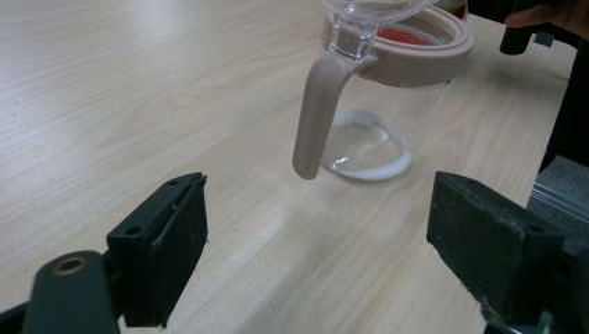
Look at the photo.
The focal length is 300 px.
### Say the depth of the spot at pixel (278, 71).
Maybe 29.6 centimeters.

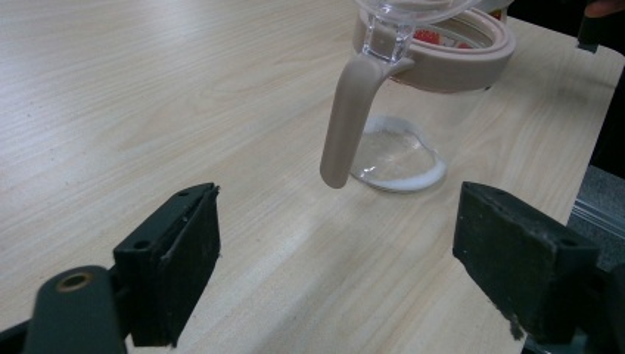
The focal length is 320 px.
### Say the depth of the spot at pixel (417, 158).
Maybe 20.1 centimeters.

